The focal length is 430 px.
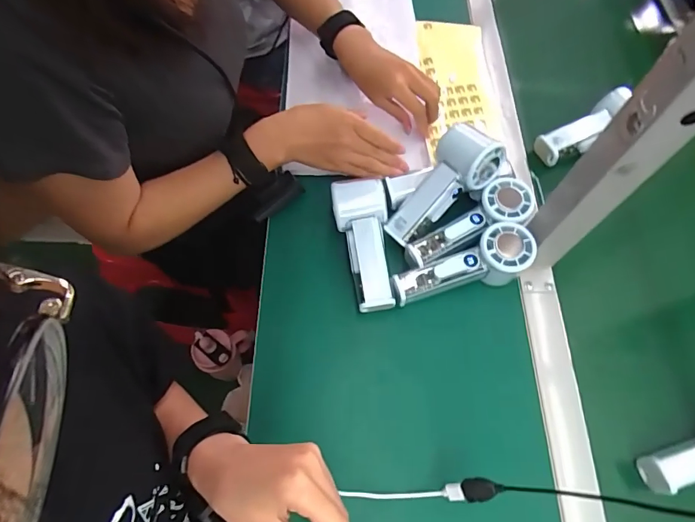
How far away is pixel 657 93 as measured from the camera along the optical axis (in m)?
0.292

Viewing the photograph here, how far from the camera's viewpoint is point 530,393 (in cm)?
43.3

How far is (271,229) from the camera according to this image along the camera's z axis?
0.524 m

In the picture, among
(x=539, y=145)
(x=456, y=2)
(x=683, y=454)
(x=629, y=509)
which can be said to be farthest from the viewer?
(x=456, y=2)

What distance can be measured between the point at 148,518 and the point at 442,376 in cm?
29.8

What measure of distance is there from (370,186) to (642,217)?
0.766 meters

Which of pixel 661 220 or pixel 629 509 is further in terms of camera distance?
pixel 661 220

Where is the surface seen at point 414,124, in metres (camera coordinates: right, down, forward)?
(0.091, -0.185, 0.580)

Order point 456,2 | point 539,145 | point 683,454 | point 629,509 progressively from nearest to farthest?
point 683,454 → point 629,509 → point 539,145 → point 456,2

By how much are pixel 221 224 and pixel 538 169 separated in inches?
17.29

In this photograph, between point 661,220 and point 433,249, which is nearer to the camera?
point 433,249

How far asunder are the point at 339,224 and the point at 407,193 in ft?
0.309

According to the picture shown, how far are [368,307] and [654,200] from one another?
789mm

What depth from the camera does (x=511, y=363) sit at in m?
0.448

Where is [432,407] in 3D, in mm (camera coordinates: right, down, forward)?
(91, 156, 455)

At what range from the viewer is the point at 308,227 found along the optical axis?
0.512 meters

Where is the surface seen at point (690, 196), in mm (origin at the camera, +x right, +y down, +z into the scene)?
(674, -128, 840)

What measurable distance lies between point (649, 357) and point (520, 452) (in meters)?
0.443

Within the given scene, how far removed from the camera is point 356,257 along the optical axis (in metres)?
0.473

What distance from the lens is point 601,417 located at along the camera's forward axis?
2.328ft

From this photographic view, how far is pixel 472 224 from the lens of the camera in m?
0.481

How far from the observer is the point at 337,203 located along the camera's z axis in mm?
486

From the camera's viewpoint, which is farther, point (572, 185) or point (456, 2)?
point (456, 2)
